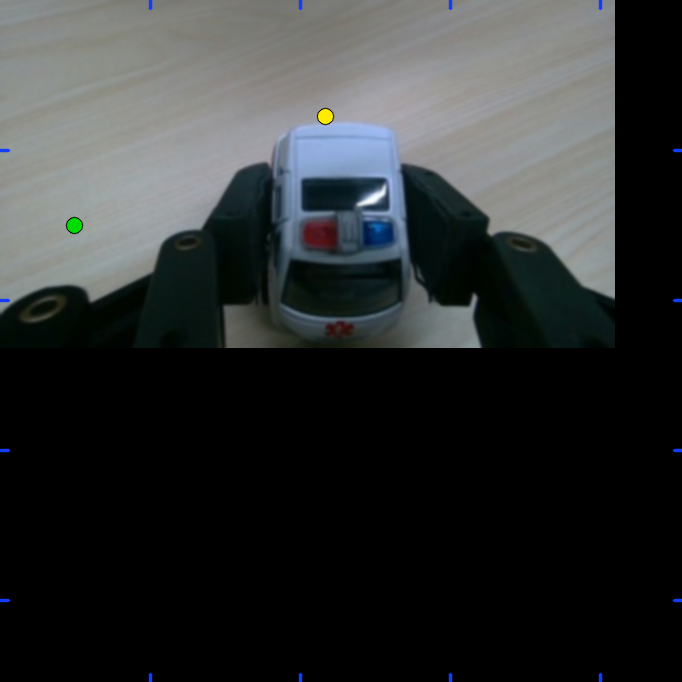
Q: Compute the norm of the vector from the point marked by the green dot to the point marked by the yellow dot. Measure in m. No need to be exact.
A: 0.11 meters
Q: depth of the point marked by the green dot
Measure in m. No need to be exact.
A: 0.12 meters
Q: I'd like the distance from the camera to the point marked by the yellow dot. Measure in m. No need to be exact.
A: 0.15 meters
